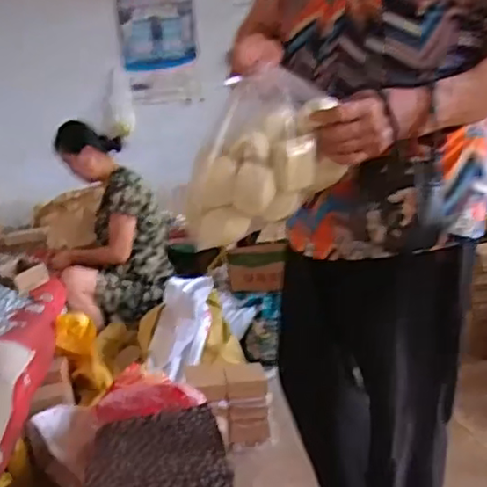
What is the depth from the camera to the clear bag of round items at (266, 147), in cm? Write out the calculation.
Edge pixels: (266, 68), (266, 228)
Real size across the line of sight ≈ 22.5 cm
Apparent size = 228 - 68 = 160 px
Focal length ≈ 630 px
Depth = focal length * real size / apparent size = 630 * 22.5 / 160 = 88.6 cm
